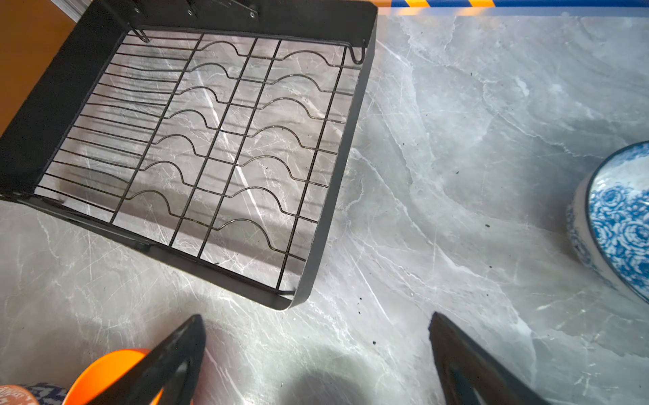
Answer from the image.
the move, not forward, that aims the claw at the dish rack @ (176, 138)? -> Roughly 7.4 inches left and 0.5 inches up.
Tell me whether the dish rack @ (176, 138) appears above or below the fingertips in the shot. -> In the shot, the dish rack @ (176, 138) is above the fingertips.
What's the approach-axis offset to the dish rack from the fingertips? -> Still 9.9 inches.
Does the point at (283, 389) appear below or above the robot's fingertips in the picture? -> In the picture, the point at (283, 389) is below the robot's fingertips.
